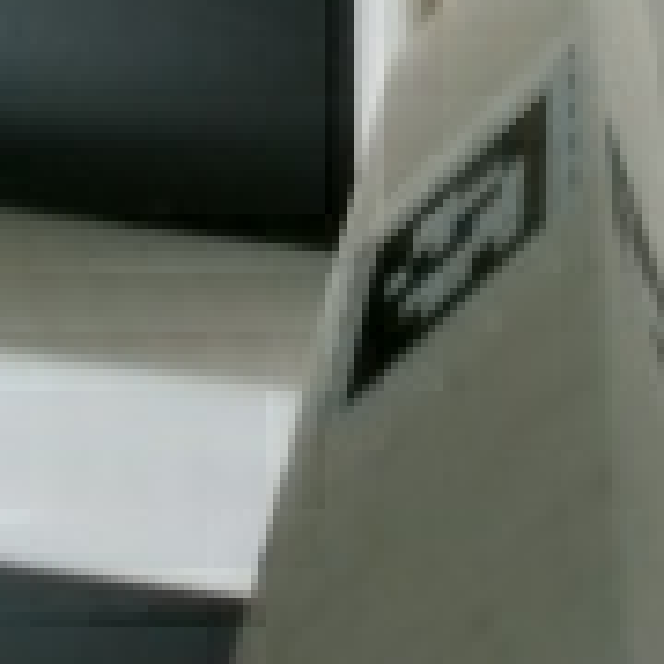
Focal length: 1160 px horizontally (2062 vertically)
Which is farther from the spot the photo was taken from, the spot at <557, 638> or the spot at <47, 269>? Answer: The spot at <47, 269>.
Compute the norm of the vector from the leg at pixel <505, 498> to the spot at <276, 298>. Answer: 4.6 in.
how far between the spot at <47, 269> and the spot at <453, 616> Answer: 5.4 in.
Is it more than 2.1 in from the camera to the leg at pixel <505, 498>? (Y/N) Answer: Y.
How far is the spot at <557, 638> located from the spot at <379, 3>? Answer: 3.9 in.
How far does the spot at <151, 638> lie from the point of view of this shot? Answer: 8.8 in.
